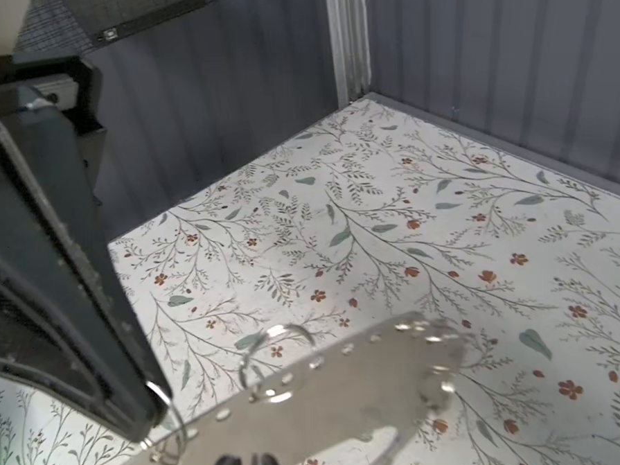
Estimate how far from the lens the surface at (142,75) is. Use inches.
Its depth is about 25.6 inches.
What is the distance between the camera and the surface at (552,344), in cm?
I'd say 45.4 centimetres.
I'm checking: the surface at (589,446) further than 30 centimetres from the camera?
Yes.
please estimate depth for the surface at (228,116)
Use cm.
About 77.2 centimetres.
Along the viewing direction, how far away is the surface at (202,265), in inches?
Roughly 23.2 inches.
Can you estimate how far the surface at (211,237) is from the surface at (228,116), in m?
Somewhere around 0.238 metres.
